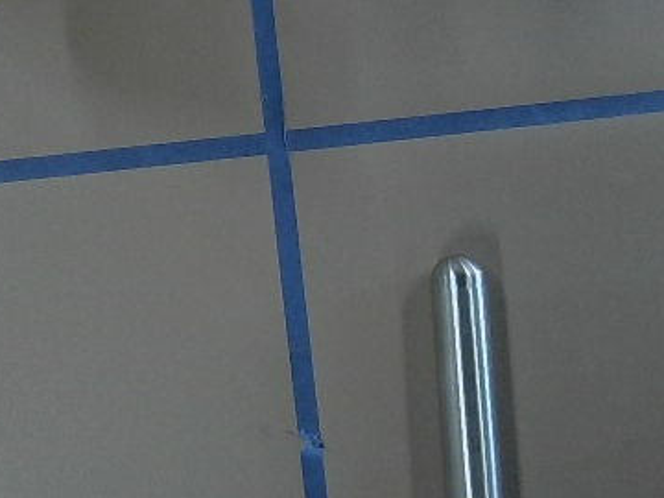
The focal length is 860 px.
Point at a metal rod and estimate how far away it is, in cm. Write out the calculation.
Pixel: (460, 283)
Endpoints: (447, 446), (499, 443)
Size in the image = sqrt((499 - 447)^2 + (446 - 443)^2) = 52 px
True size: about 2.2 cm
Distance = focal length * true size / size in the image = 860 * 2.2 / 52 = 36.4 cm
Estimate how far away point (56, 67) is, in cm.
37.9
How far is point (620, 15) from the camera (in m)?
0.391
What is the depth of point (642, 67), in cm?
39.1
